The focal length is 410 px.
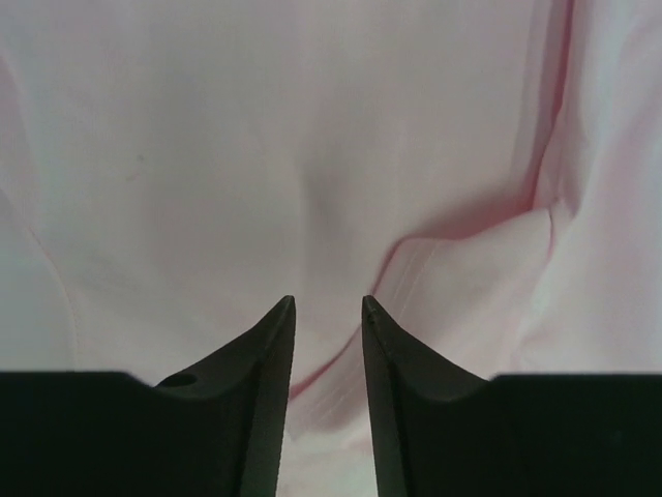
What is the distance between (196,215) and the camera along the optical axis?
0.184m

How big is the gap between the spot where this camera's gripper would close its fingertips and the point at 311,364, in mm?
79

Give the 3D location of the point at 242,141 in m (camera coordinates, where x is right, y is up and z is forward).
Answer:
(-0.038, 0.048, 0.173)

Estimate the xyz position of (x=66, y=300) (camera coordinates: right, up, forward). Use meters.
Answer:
(-0.129, -0.023, 0.196)

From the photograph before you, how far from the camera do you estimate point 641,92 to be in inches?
6.89

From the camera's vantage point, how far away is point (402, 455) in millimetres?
66

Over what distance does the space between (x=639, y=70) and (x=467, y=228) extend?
0.097 m

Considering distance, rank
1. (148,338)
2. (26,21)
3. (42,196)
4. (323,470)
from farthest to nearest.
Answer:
(323,470), (148,338), (42,196), (26,21)

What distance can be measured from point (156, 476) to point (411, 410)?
0.036 m

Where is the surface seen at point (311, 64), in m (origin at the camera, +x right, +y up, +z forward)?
(-0.008, 0.076, 0.164)

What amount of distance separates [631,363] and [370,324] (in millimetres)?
197

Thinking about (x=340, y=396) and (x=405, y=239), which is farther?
(x=340, y=396)

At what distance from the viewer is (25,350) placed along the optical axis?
0.204 meters

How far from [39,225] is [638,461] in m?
0.218

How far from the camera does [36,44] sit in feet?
0.512

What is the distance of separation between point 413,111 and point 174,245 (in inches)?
4.85

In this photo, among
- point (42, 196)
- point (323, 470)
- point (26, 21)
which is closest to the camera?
point (26, 21)

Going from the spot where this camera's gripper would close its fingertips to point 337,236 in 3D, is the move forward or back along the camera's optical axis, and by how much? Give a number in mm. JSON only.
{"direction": "forward", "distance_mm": 42}

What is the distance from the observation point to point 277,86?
0.166 meters

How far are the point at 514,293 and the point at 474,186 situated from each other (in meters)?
0.062

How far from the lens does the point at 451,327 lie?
21.3 centimetres

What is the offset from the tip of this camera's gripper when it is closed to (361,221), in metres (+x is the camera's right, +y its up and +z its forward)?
(0.015, 0.034, 0.040)

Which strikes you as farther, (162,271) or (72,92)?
(162,271)

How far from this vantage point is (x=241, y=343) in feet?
0.322

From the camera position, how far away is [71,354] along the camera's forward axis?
0.677ft

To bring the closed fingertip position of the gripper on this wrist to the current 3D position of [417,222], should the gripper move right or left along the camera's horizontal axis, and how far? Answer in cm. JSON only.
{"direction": "right", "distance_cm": 4.2}

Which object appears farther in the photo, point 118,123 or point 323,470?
point 323,470
